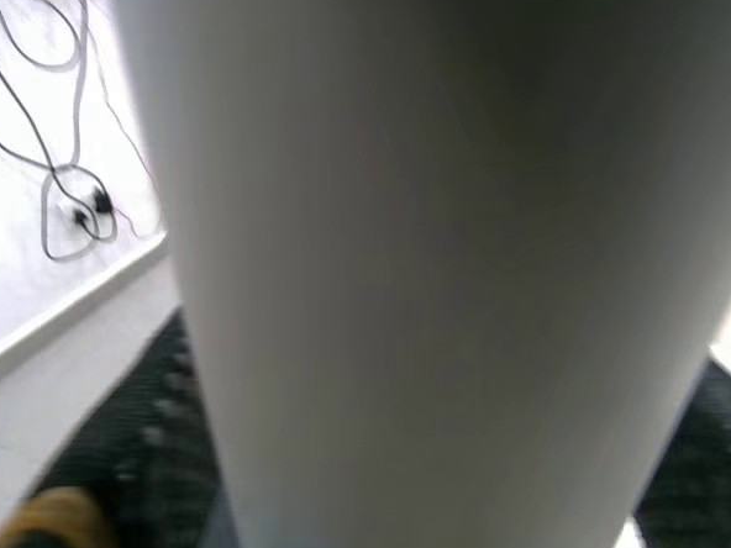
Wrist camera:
camera depth of the surface at x=688, y=479	6.1 centimetres
the surface at x=325, y=362 depth (from camera)	5.5 centimetres
lens-to-surface at x=332, y=368 distance	5.5 centimetres
